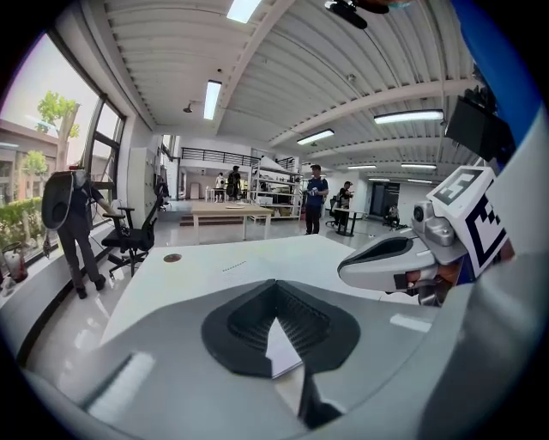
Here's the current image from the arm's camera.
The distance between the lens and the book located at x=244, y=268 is 0.36 m.
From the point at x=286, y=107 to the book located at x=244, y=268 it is 3.14 m.
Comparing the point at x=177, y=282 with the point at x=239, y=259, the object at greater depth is the point at x=239, y=259.
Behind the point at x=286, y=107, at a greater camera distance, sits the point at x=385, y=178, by 2.68 m.
